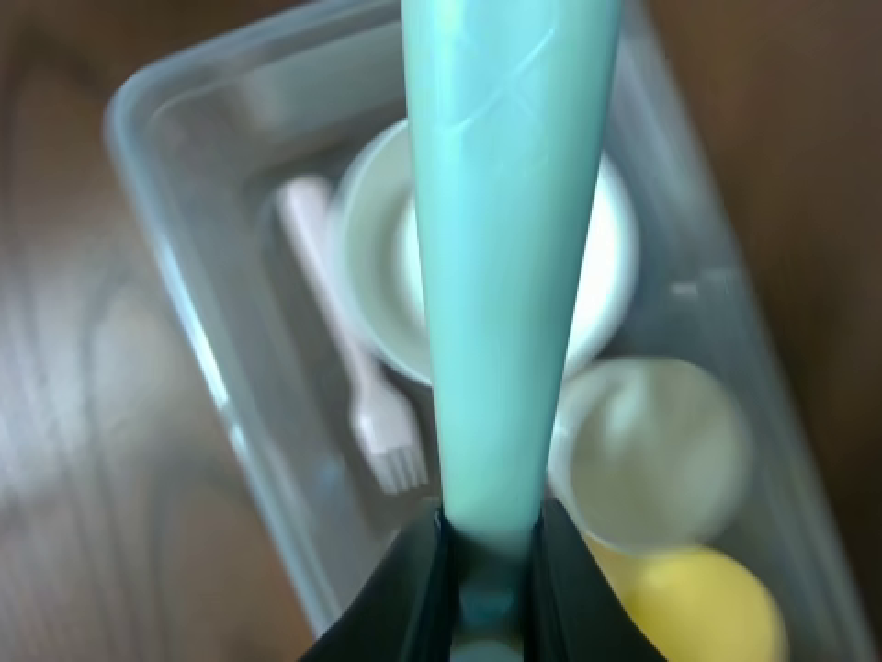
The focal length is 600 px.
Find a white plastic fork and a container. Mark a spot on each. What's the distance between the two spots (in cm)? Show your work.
White plastic fork: pixel (384, 425), depth: about 29.6 cm
Container: pixel (258, 109), depth: about 29.4 cm
Difference in the image plane: about 16.9 cm
Depth difference = 29.6 - 29.4 = 0.2 cm
Distance = sqrt(difference in the image plane^2 + depth difference^2) = sqrt(16.9^2 + 0.2^2) = 16.9 cm
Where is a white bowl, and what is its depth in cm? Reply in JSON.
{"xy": [375, 245], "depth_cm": 24.6}
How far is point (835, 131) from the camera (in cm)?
34.3
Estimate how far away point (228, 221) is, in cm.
29.1
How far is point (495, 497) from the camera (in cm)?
8.2
